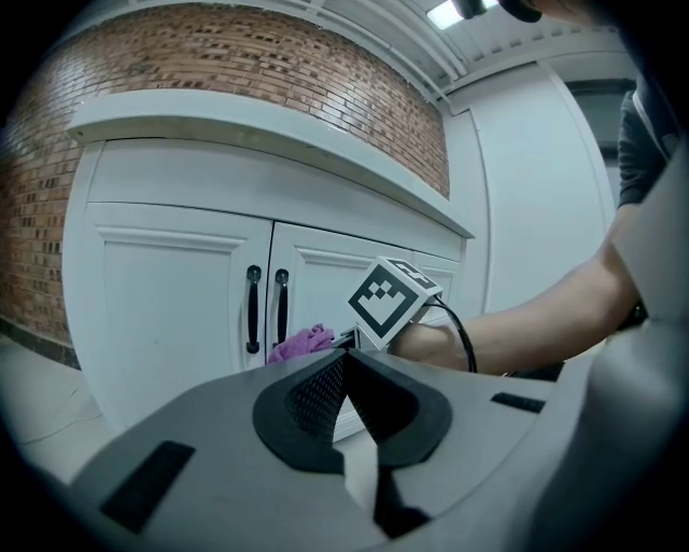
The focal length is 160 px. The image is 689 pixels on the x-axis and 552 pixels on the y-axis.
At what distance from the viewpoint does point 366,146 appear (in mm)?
215

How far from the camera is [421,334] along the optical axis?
14.5 cm

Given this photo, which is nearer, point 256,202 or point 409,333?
point 409,333

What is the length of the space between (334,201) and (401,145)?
112.5 centimetres

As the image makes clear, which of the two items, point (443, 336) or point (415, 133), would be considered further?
point (415, 133)

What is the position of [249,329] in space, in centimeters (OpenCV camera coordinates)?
(-12.0, 7.3, 18.1)

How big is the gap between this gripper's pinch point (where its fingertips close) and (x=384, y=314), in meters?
0.046

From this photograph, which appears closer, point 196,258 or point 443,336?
point 443,336

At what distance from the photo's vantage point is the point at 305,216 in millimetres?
224

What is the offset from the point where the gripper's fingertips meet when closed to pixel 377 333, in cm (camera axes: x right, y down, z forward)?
(2.2, 0.3, 3.1)

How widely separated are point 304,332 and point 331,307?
0.064 meters

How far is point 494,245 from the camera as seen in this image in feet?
3.317

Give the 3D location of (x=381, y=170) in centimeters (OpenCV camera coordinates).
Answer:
(5.9, -16.1, 23.3)

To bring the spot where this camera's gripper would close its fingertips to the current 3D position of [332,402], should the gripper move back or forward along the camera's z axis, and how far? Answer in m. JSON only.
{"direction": "back", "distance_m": 0.026}

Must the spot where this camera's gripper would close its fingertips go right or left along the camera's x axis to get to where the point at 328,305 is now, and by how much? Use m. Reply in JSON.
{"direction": "left", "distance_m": 0.034}

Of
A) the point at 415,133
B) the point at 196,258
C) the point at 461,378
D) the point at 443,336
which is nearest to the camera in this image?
the point at 461,378

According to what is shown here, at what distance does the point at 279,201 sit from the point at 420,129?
1.592 m

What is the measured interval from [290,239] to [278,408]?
0.201 meters

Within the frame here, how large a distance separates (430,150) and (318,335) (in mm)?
1668

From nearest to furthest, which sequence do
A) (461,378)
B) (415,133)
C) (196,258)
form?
(461,378)
(196,258)
(415,133)

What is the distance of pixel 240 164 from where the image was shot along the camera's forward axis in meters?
0.168

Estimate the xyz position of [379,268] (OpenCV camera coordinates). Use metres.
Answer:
(0.034, -0.002, 0.158)

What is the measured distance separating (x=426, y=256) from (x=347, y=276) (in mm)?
232

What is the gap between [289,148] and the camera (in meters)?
0.177

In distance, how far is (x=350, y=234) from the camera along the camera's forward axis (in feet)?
0.875

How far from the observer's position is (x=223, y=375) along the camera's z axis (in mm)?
181

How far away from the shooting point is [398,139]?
930mm
